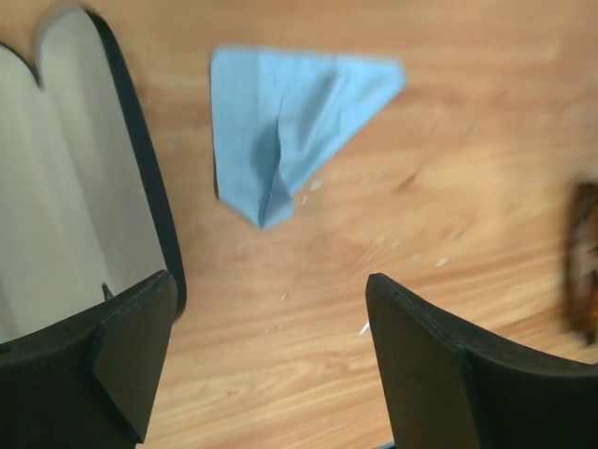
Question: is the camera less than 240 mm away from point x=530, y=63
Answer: Nope.

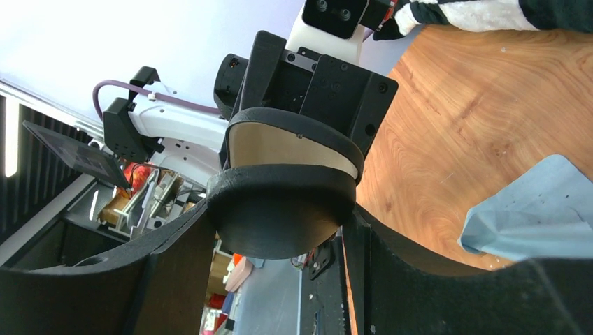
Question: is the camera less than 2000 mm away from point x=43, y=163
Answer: Nope.

